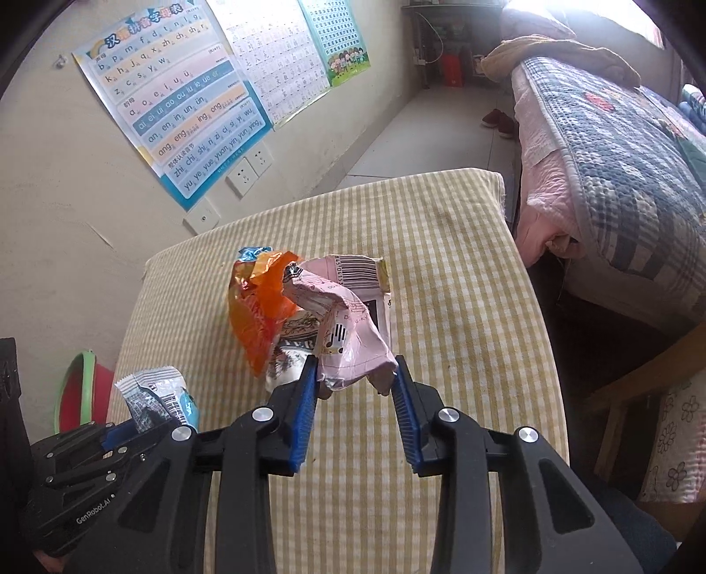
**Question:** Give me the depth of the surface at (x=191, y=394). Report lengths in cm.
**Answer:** 23.3 centimeters.

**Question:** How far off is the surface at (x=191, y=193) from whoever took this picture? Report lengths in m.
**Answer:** 0.578 meters.

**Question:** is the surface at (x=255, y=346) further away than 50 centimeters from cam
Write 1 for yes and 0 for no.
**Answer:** 0

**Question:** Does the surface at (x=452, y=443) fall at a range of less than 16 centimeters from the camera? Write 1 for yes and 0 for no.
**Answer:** 1

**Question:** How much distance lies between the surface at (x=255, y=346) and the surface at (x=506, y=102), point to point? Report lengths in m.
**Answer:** 2.009 meters.

